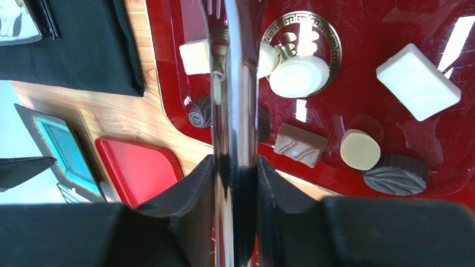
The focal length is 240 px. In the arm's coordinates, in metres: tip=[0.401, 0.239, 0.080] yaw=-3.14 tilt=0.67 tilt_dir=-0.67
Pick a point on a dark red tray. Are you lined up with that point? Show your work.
Dark red tray: at (376, 25)
Where the gripper would land, going straight down: (272, 125)
Offset right in the picture ≈ 0.058 m
Offset up in the picture ≈ 0.075 m
Picture right, in the arm's axes = (cos(yaw), sin(yaw)) = (cos(-3.14), sin(-3.14)) = (-1.000, -0.002)
Picture up, in the arm's axes = (-sin(yaw), cos(yaw)) = (0.002, -1.000)
Move = offset right × picture right + offset up × picture up = 0.058 × (-1.000, -0.002) + 0.075 × (0.002, -1.000) = (-0.058, -0.075) m
Target = tip + move = (0.401, 0.239) + (-0.058, -0.075) = (0.343, 0.164) m
Distance to move = √((-0.058)² + (-0.075)²) = 0.095 m
Lined up (within 0.02 m)? 0.095 ≥ 0.02, so no
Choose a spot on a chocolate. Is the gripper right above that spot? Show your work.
Chocolate: at (301, 145)
Where the gripper would land, going straight down: (272, 125)
Offset right in the picture ≈ 0.029 m
Offset up in the picture ≈ -0.003 m
Picture right, in the arm's axes = (cos(yaw), sin(yaw)) = (cos(-3.14), sin(-3.14)) = (-1.000, -0.002)
Picture up, in the arm's axes = (-sin(yaw), cos(yaw)) = (0.002, -1.000)
Move = offset right × picture right + offset up × picture up = 0.029 × (-1.000, -0.002) + (-0.003) × (0.002, -1.000) = (-0.029, 0.003) m
Target = tip + move = (0.401, 0.239) + (-0.029, 0.003) = (0.372, 0.242) m
Distance to move = √((-0.029)² + 0.003²) = 0.029 m
Lined up (within 0.02 m)? 0.029 ≥ 0.02, so no
